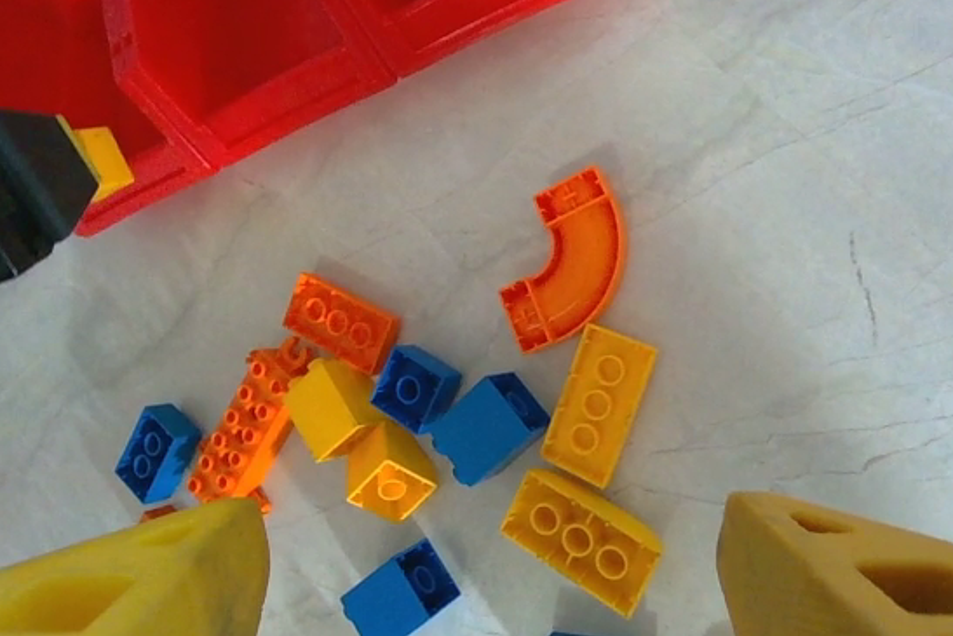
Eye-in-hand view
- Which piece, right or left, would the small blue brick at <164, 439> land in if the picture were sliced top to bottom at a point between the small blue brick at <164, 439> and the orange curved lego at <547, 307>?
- left
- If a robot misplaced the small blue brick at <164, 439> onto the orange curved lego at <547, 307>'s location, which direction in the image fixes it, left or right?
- left
